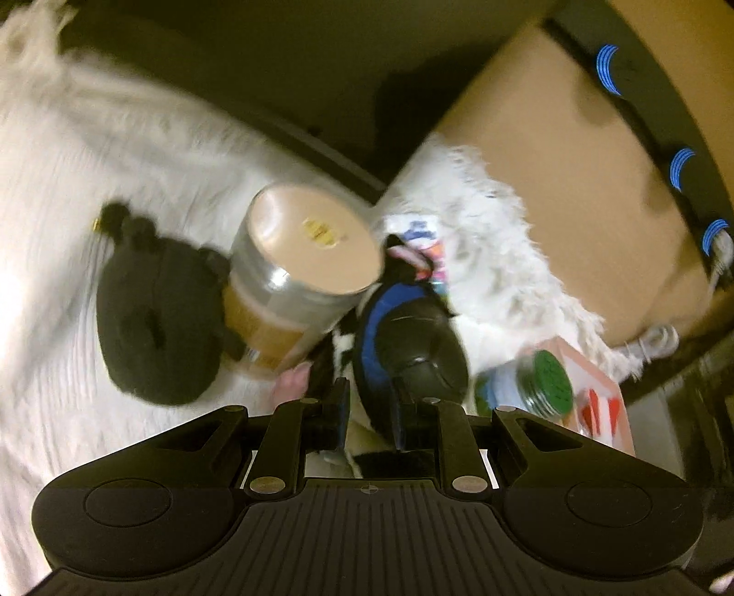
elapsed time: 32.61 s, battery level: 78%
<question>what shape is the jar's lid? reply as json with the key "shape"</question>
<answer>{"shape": "round"}</answer>
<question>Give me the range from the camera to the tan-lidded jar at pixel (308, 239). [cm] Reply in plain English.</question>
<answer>Close to 16.6 centimetres.</answer>
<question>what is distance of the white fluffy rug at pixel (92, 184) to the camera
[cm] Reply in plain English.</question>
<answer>About 16.5 centimetres.</answer>
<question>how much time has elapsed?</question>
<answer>32.61 s</answer>
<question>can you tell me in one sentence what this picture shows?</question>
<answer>a black gripper reaches over a white fabric surface with dark stuffed toys, a jar and a few other small items on it.</answer>
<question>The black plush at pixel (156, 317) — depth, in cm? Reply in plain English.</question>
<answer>Maybe 13.8 centimetres.</answer>
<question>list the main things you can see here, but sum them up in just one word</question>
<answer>assortment</answer>
